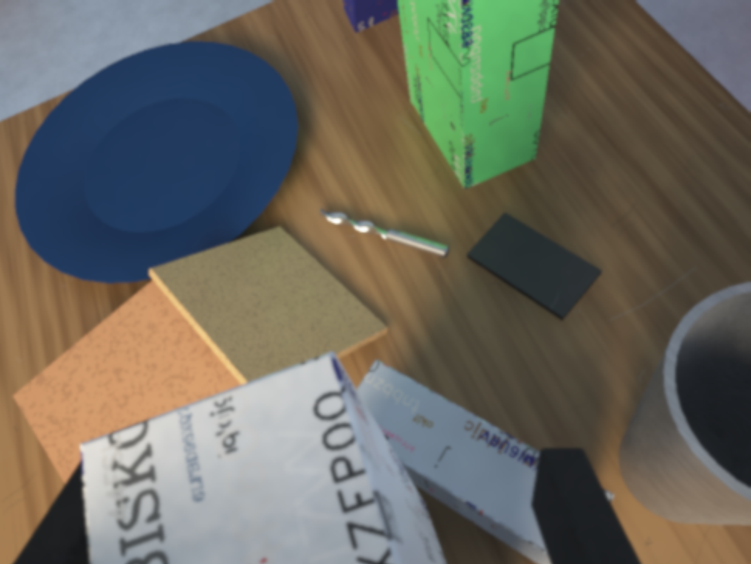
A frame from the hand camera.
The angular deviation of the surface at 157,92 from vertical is 68°.
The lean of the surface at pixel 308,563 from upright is 90°.
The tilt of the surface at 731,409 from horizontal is 85°.
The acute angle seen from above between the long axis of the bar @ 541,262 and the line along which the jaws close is 42°.
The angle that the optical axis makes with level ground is 62°.
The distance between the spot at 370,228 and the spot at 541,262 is 3.8 inches.
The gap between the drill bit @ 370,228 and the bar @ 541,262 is 0.4 inches.
